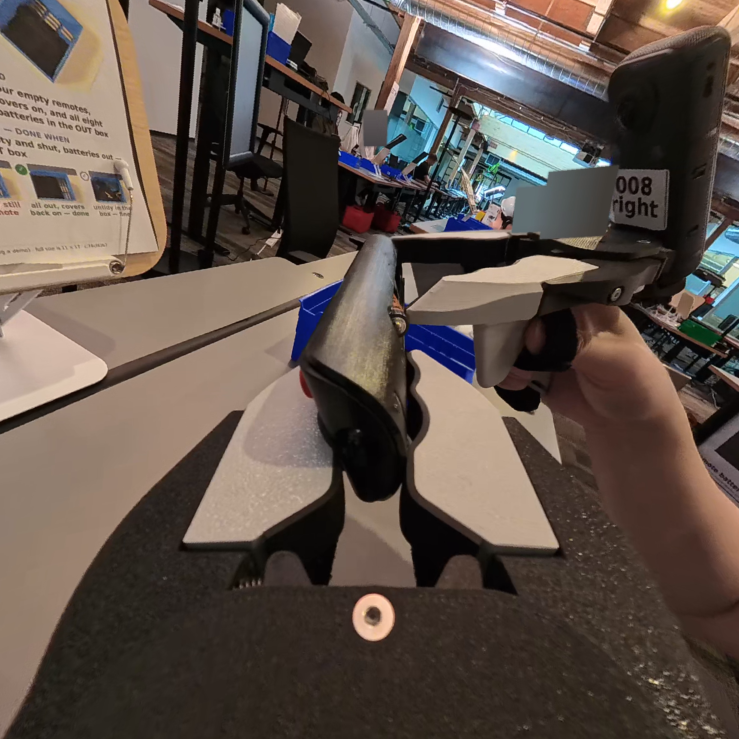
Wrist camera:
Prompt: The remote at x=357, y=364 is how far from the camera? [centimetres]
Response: 7.8 centimetres.

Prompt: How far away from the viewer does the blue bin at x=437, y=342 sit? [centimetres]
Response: 65.6 centimetres.

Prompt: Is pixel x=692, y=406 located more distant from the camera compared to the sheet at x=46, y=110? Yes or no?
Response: Yes.

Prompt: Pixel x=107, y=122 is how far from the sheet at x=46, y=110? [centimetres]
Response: 4.5 centimetres.

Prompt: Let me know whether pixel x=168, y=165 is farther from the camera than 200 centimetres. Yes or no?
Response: Yes.

